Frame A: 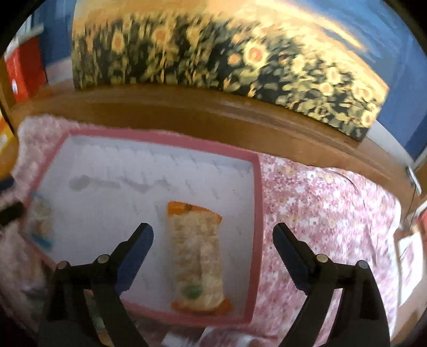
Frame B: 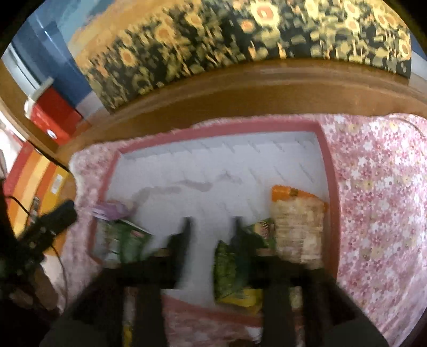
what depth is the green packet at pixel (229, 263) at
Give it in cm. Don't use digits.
Eleven centimetres.

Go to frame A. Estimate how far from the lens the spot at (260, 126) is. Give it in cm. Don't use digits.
Sixteen centimetres.

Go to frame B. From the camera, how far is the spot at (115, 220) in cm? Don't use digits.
Eighteen centimetres.

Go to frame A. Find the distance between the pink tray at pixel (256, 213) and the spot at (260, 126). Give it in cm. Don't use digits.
Nine centimetres.

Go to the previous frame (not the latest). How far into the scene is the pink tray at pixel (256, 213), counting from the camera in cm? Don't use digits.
Seventeen centimetres.

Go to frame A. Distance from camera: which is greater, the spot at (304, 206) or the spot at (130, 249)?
The spot at (304, 206).

